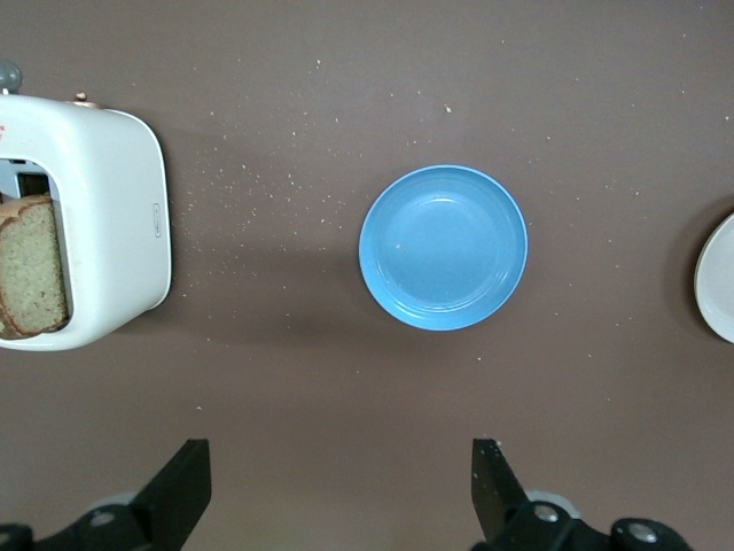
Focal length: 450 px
Input: Sharing only one half of the picture, right or left, which half would mostly show the toaster?
Output: left
Input: To move the toaster to the centre of the picture, should it be slid left or right?
Output: right
